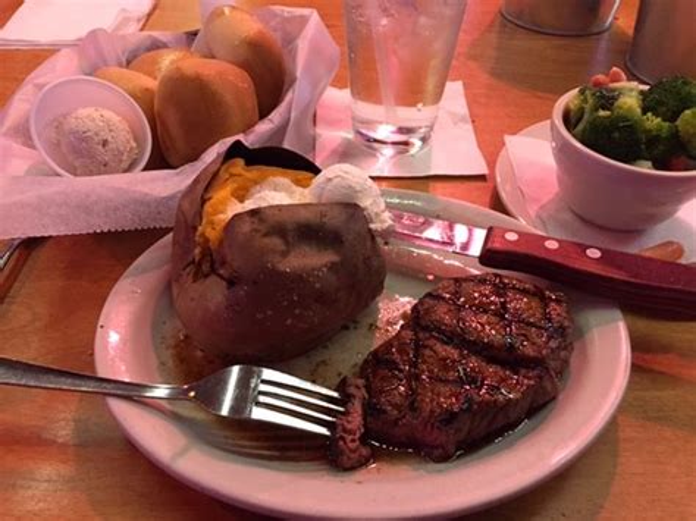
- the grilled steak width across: 0.07 metres
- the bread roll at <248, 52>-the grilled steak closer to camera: The grilled steak
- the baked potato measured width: 0.10 metres
